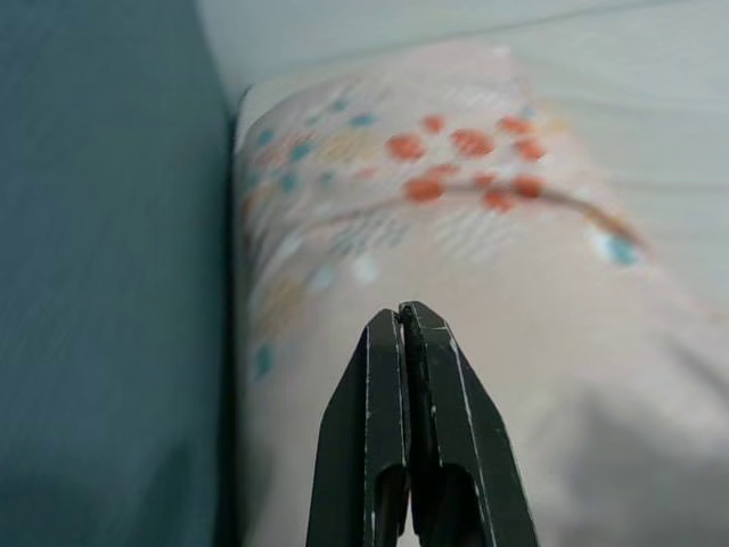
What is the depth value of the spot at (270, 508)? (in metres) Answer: I'd say 0.242 metres.
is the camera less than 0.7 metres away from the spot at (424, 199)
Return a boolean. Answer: true
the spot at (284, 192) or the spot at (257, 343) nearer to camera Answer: It's the spot at (257, 343).
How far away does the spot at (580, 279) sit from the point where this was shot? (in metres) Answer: 0.303 metres.
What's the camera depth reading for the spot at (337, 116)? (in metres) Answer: 0.464 metres, roughly.
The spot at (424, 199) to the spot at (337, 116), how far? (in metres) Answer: My estimate is 0.162 metres.
